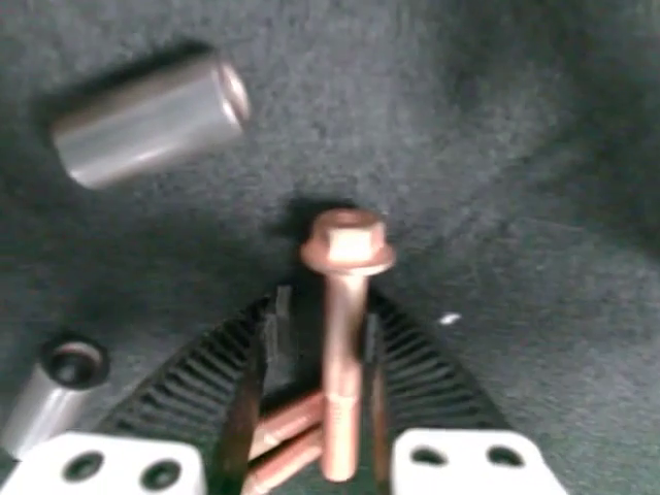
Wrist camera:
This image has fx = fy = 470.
spatial distance the spot at pixel (55,362) to the copper bolt near (342,310): 3.2 inches
more distant of the spot at pixel (55,362) / the spot at pixel (404,75): the spot at pixel (55,362)
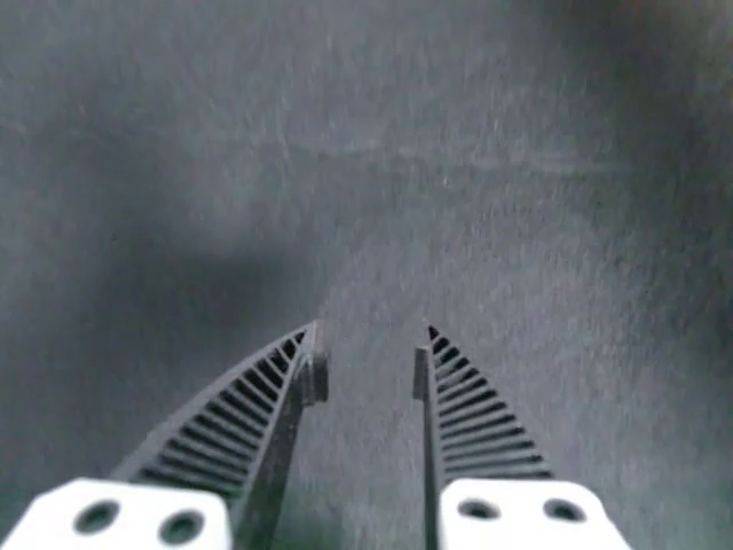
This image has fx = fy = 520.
spatial distance the spot at pixel (455,87) to the black counter near (515,172): 1.8 inches
more distant of the spot at pixel (192,431) / the black counter near (515,172): the black counter near (515,172)
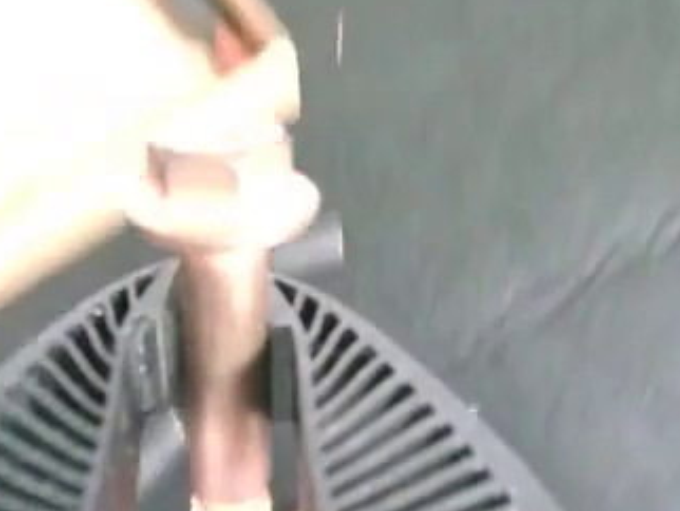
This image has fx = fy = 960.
spatial distance the bolt near (220,408) to the spot at pixel (600,372): 10.0 inches
more distant of the spot at pixel (421,398) / the spot at pixel (184,347): the spot at pixel (184,347)
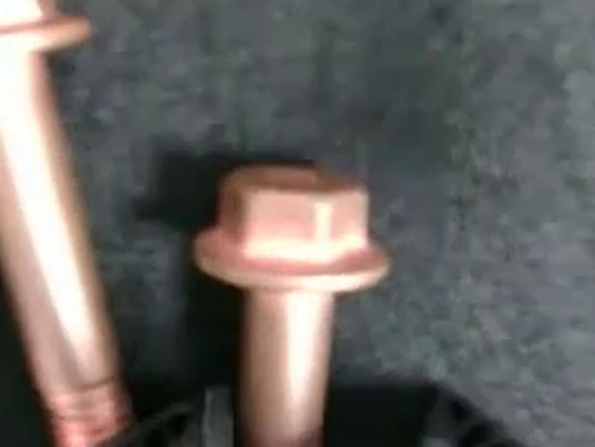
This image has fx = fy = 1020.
spatial distance the spot at pixel (234,340) to the spot at pixel (459,412): 1.1 inches
